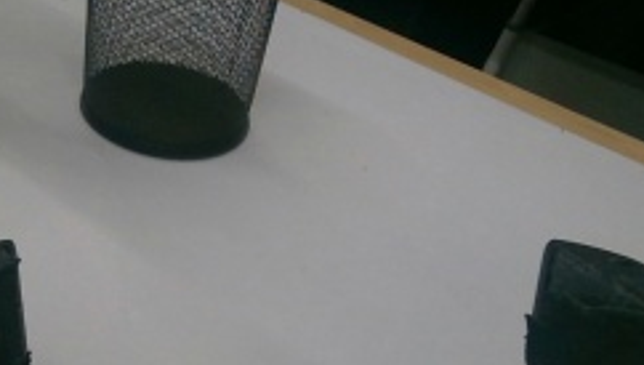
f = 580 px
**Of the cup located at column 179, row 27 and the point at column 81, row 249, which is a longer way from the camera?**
the cup located at column 179, row 27

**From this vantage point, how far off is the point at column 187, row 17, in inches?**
8.9 in

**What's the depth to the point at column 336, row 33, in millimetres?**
438 mm

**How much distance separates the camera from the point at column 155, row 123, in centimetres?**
24.6 cm

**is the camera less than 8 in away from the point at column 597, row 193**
no

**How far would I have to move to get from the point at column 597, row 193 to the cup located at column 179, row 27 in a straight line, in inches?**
9.8 in

